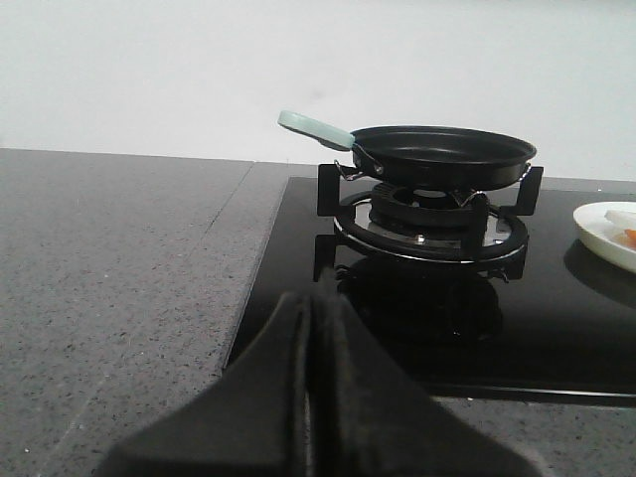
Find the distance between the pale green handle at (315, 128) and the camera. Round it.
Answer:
roughly 36 cm
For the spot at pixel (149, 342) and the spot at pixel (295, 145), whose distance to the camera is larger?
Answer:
the spot at pixel (295, 145)
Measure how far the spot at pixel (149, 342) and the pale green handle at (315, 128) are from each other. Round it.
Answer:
roughly 18 cm
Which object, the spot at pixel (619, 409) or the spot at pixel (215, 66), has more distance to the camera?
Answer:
the spot at pixel (215, 66)
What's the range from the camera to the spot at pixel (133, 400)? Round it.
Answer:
roughly 24 cm
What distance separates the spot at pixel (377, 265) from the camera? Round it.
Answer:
roughly 39 cm
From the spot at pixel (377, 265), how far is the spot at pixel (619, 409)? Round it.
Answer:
roughly 19 cm
